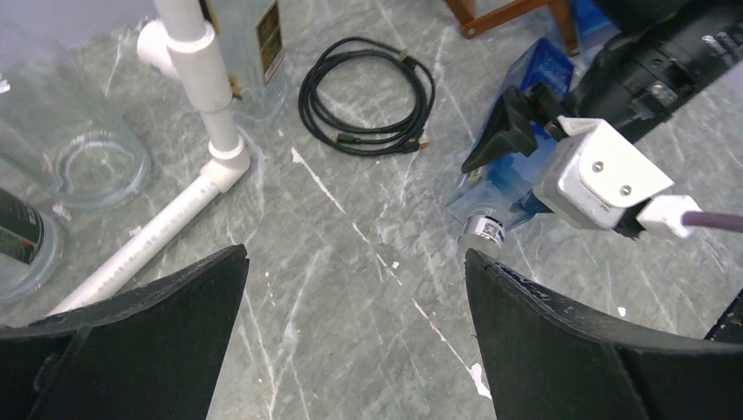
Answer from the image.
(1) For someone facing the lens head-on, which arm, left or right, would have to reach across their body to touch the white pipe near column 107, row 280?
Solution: left
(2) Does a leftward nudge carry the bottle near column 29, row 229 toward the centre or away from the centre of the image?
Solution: away from the centre
